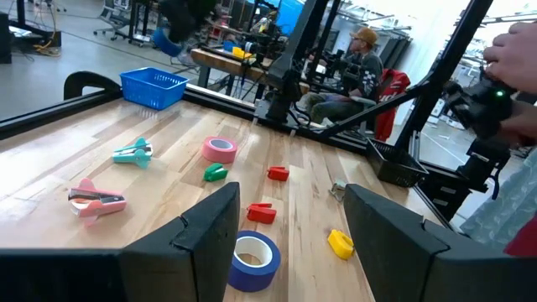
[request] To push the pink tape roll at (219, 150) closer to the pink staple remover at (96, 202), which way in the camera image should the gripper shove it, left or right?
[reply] left
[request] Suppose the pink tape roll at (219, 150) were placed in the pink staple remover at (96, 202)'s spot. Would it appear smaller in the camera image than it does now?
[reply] no
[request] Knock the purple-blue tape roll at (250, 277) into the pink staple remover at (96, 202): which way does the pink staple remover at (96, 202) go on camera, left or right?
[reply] left
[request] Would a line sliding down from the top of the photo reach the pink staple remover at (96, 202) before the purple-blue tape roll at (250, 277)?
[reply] yes
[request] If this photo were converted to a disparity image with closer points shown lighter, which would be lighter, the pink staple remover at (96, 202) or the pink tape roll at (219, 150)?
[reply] the pink staple remover
